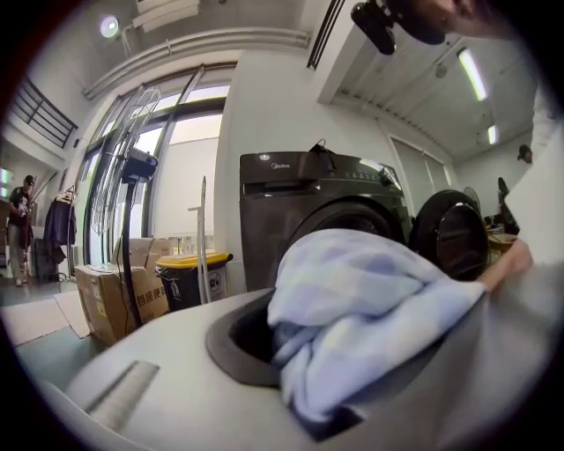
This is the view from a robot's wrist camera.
- Say the depth of the point at (x=160, y=217). Give it in inches. Digits only.
= 44.4
- How much distance separates the camera from the point at (x=353, y=183) (inches)? Digits only.
= 13.0
- What's the camera depth reading for the point at (x=296, y=205) (inches)? Digits only.
= 11.6
- Compute the depth of the point at (x=334, y=200) in camera coordinates. Give it in inches. Digits only.
= 12.3
